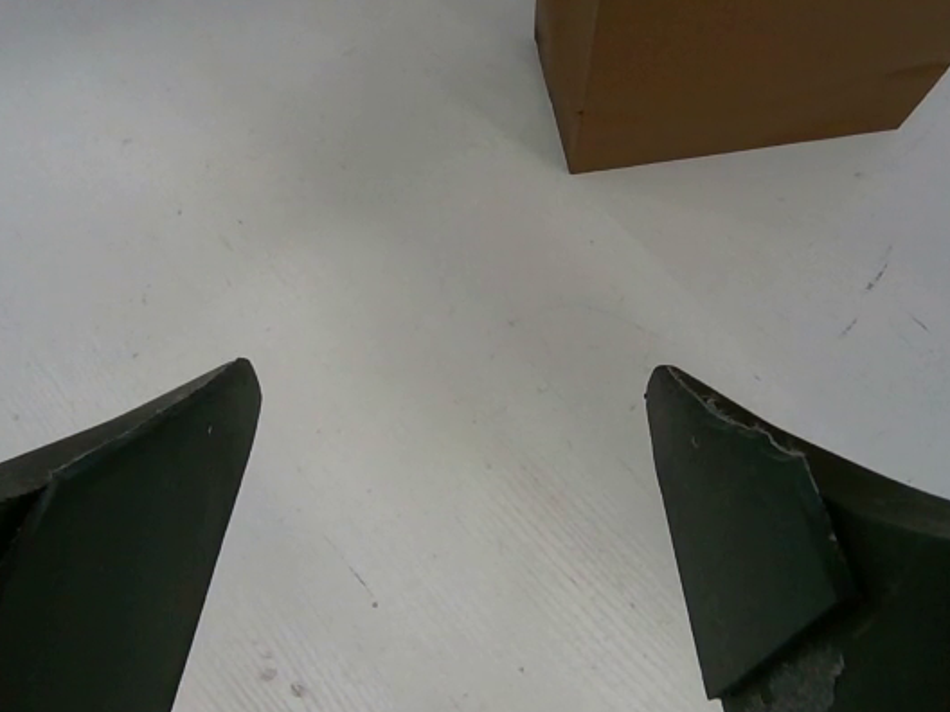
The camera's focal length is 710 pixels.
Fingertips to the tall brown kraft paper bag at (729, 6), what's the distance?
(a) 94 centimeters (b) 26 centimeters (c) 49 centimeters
b
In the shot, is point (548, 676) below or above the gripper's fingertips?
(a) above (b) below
b
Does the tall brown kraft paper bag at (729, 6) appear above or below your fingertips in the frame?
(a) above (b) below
a
